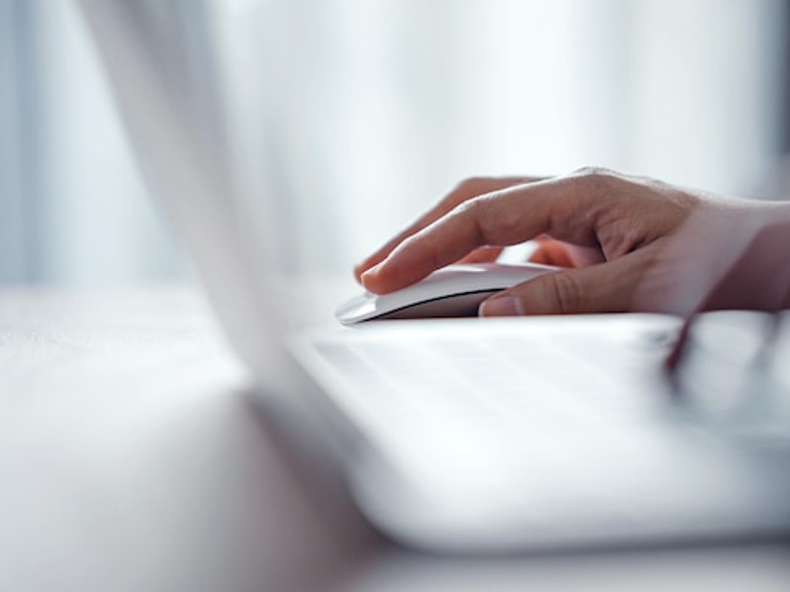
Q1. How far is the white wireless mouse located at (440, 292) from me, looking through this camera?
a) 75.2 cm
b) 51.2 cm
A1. b

